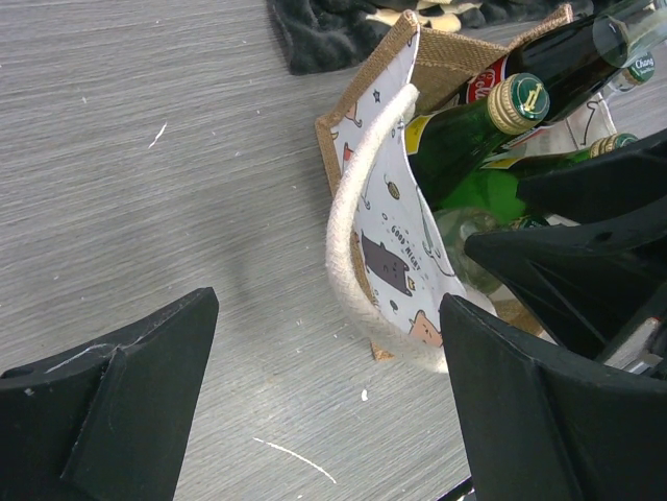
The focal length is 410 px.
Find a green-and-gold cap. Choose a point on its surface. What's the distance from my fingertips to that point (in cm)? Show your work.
Where the fingertips would meet: pixel (327, 299), depth ≈ 14.9 cm
Green-and-gold cap: pixel (517, 103), depth ≈ 19.6 cm
Forward = object depth - fingertip depth = 19.6 - 14.9 = 4.7 cm
Right of the fingertips ≈ 9.1 cm
Down from the fingertips ≈ -8.9 cm
Straight-line distance = √(forward² + right² + down²) = √(4.7² + 9.1² + (-8.9)²) = 13.6 cm
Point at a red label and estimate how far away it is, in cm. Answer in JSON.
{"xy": [480, 84], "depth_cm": 26.9}
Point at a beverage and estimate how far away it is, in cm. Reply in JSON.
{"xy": [450, 141], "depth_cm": 24.0}
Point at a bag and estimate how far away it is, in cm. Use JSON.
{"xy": [390, 289], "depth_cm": 31.7}
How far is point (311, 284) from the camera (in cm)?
34.5
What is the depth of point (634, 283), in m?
0.143
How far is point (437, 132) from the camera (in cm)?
24.5
